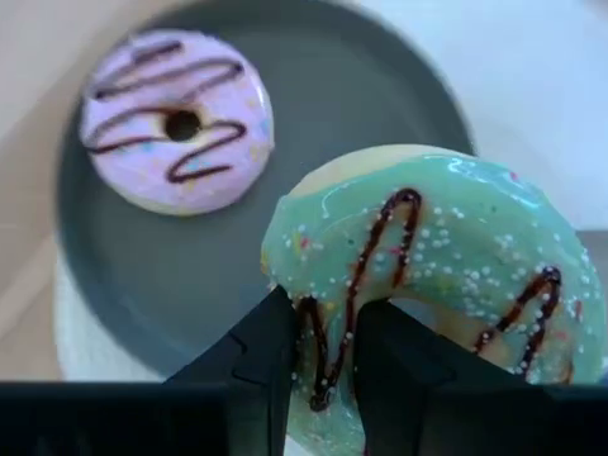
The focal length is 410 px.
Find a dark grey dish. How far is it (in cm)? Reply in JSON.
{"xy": [374, 94], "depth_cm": 21.0}
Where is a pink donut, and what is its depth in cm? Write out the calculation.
Pixel: (176, 123)
Opposite edges: (82, 122), (271, 122)
Apparent size = 271 - 82 = 189 px
True size ~ 7.9 cm
Distance = focal length * true size / apparent size = 410 * 7.9 / 189 = 17.1 cm
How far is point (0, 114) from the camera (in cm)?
20.0
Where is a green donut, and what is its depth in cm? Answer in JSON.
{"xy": [440, 274], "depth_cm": 8.0}
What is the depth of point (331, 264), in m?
0.08
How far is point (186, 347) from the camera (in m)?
0.18
